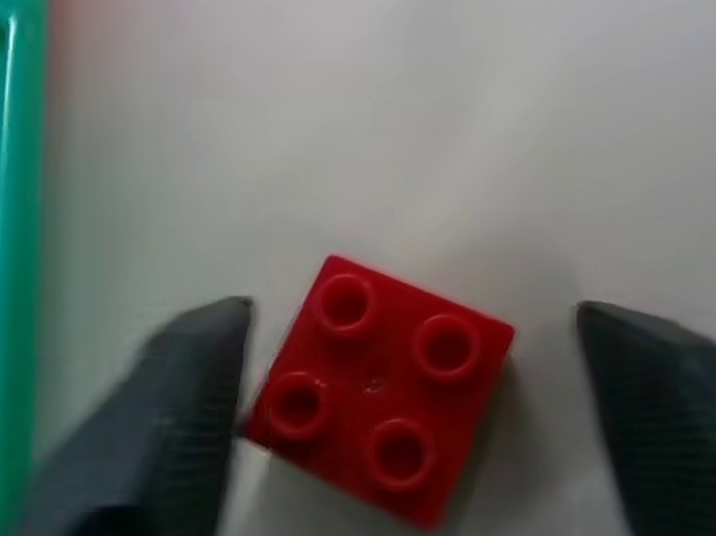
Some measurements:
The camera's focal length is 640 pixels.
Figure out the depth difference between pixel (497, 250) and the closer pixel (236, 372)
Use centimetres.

It's 2.5 cm deeper.

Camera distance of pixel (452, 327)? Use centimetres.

It's 9.7 cm away.

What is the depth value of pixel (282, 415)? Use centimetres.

The depth is 9.8 cm.

